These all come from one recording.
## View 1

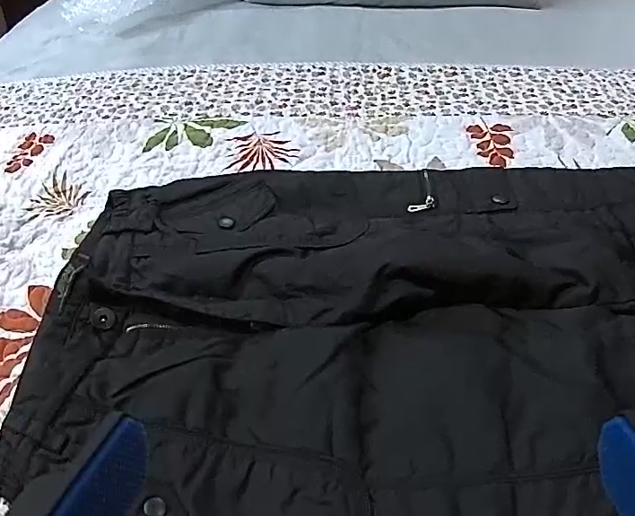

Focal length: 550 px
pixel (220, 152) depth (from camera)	59.5 cm
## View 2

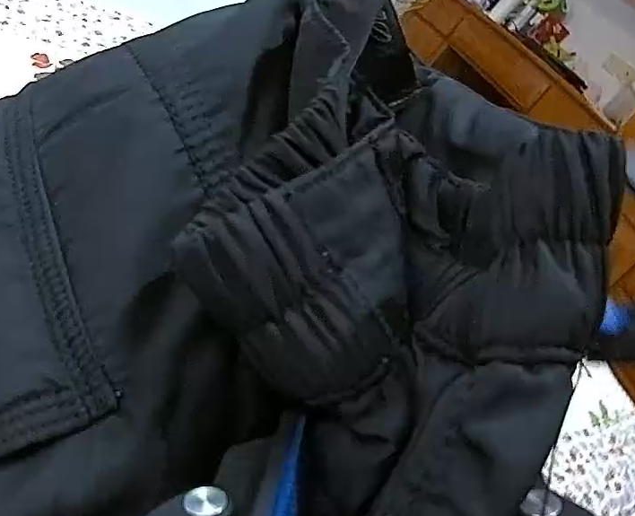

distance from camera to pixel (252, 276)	11.6 cm
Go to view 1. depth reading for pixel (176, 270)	42.9 cm
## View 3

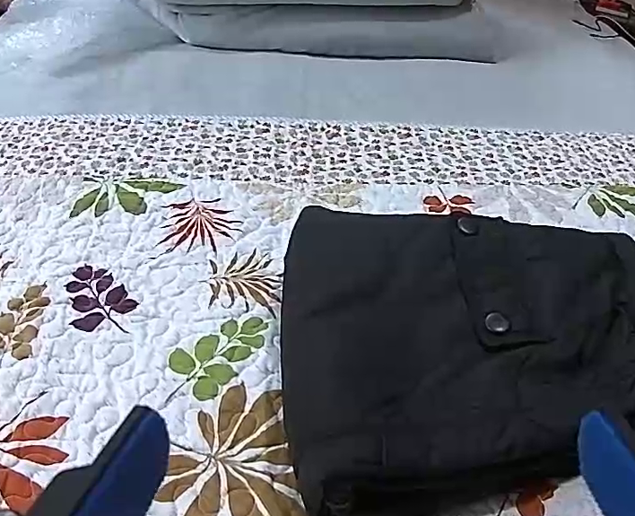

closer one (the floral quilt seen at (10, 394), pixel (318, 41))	the floral quilt seen at (10, 394)
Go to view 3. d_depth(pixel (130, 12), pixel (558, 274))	63.5 cm
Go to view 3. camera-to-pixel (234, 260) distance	52.5 cm
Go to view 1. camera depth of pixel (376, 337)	37.9 cm
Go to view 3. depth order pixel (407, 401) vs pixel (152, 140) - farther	pixel (152, 140)
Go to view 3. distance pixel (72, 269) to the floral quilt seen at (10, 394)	15.7 cm
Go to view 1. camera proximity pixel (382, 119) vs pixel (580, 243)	pixel (580, 243)
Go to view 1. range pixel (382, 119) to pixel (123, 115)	33.7 cm
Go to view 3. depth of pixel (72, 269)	49.1 cm
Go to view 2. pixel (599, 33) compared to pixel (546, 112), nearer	pixel (546, 112)
